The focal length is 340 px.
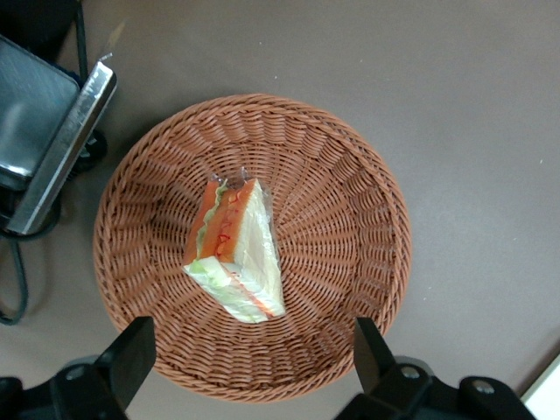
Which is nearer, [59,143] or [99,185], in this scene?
[59,143]

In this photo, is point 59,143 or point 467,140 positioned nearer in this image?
point 59,143

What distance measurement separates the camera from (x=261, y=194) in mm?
319

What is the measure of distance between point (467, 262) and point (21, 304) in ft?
1.600

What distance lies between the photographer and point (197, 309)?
14.18 inches

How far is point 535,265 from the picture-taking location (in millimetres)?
385

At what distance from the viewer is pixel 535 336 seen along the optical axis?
39.8cm

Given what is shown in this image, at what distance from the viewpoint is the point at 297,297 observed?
362mm

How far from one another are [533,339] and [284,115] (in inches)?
15.38

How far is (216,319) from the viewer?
0.362 m

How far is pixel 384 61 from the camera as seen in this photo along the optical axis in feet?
1.129

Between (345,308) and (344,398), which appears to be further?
(344,398)

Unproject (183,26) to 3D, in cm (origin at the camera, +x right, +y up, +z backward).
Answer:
(-9.7, 18.4, -33.0)

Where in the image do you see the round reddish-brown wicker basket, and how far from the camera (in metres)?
(337, 157), 0.322 metres

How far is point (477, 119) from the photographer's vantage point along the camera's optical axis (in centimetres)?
35.7

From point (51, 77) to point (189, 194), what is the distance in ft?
0.490

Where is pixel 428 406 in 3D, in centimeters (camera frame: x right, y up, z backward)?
(4.2, -5.5, -9.6)

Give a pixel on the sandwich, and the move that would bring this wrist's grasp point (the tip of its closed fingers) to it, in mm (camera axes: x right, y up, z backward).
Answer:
(237, 250), offset (-19, 27, -75)

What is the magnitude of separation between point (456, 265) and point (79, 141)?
0.393 m
